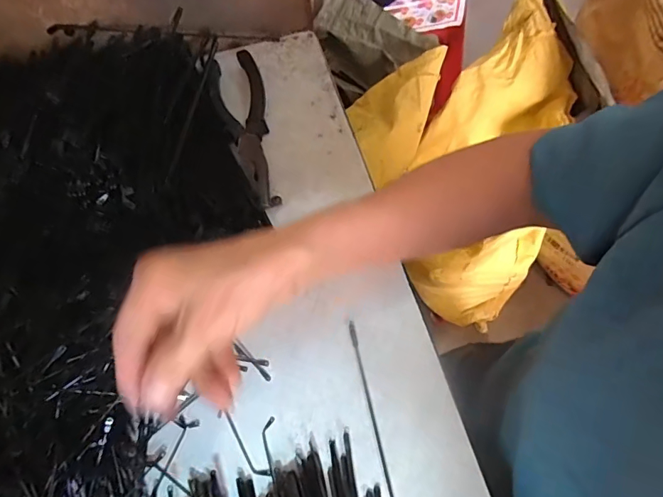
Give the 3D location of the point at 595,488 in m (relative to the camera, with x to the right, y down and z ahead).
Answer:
(0.124, 0.113, 0.205)

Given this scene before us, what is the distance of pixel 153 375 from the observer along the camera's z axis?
0.797 ft

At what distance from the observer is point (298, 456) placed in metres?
0.297

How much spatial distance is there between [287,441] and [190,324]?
12.5 cm

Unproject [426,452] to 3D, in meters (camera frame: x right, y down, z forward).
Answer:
(0.062, 0.133, 0.289)

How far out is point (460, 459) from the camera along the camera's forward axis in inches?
11.15

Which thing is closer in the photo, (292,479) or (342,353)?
(292,479)

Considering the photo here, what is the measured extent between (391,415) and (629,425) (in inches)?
5.80

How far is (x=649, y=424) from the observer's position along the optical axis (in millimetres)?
184

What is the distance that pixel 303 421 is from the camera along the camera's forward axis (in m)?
0.308

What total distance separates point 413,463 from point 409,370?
0.060m

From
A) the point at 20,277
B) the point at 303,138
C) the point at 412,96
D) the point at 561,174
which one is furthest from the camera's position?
the point at 412,96

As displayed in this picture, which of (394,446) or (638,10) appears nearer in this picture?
(394,446)

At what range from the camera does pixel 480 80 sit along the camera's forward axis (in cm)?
81.0

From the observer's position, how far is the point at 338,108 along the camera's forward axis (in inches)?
16.88

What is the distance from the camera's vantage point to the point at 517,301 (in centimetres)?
104.4

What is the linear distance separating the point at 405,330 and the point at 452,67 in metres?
0.863

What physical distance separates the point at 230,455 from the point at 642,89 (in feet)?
2.578

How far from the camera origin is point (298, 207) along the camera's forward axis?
375 millimetres

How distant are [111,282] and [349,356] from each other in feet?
0.613

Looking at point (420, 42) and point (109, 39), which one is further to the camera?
point (420, 42)

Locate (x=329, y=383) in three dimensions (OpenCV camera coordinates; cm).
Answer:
(-0.1, 9.5, 31.8)

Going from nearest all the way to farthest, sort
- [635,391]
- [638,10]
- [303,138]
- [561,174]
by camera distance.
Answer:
[635,391] < [561,174] < [303,138] < [638,10]
